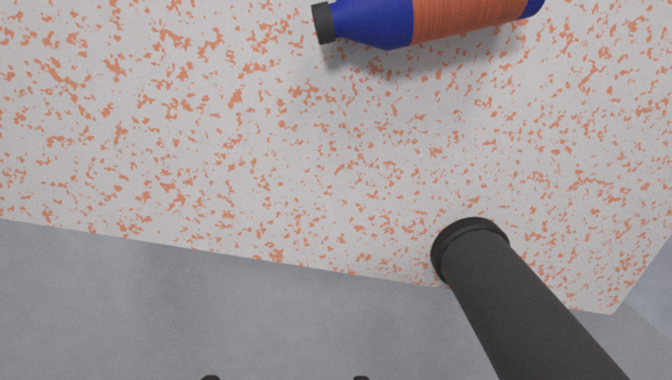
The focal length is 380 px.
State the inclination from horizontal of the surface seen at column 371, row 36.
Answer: 48°
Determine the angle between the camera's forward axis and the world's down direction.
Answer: 26°
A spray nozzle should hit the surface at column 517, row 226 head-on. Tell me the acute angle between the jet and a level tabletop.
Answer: 90°
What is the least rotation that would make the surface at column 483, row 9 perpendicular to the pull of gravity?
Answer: 29°
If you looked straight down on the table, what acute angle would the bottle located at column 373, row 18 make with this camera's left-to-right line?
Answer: 12°
